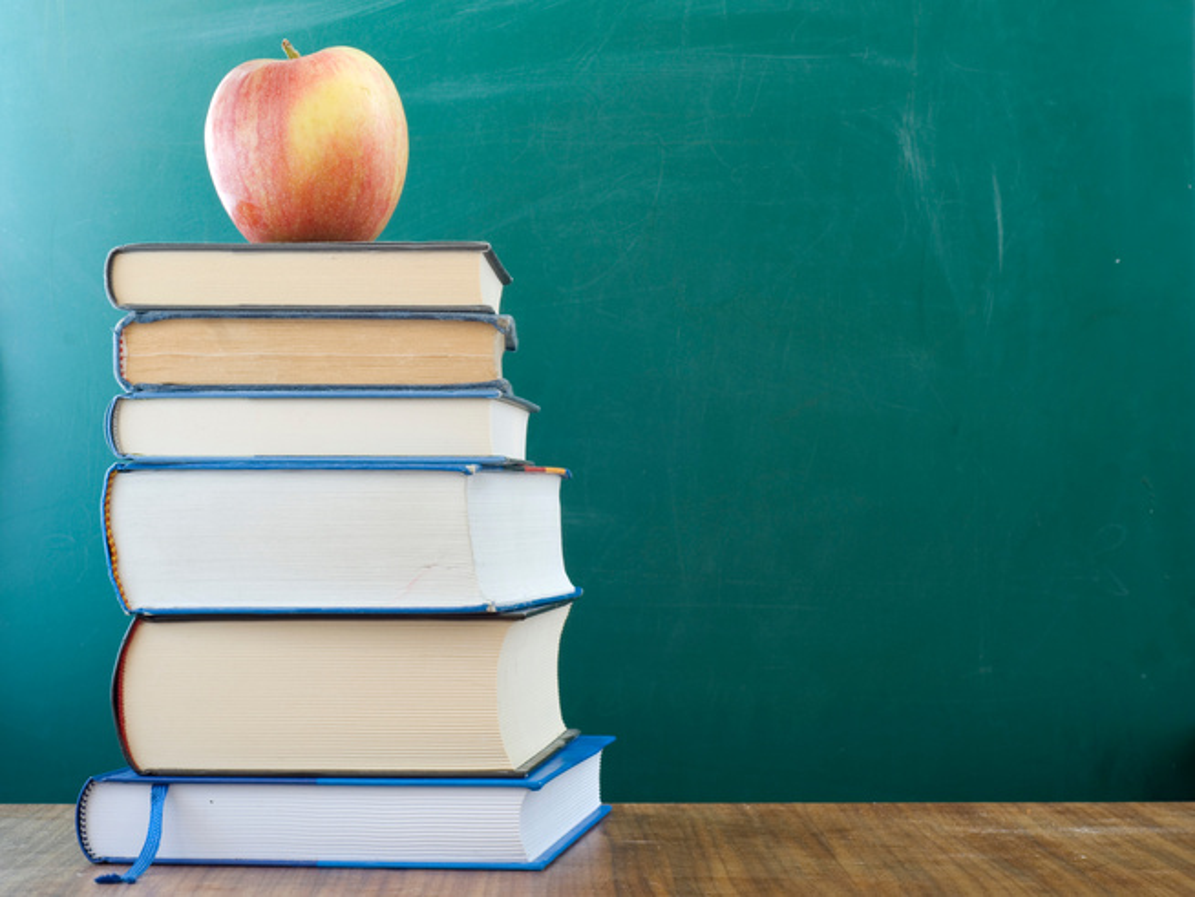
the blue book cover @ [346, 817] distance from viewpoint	653 mm
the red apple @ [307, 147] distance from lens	714 mm
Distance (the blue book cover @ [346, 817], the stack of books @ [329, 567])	89 mm
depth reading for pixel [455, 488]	650 mm
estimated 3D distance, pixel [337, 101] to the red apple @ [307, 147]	22 mm
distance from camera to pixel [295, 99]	713 mm
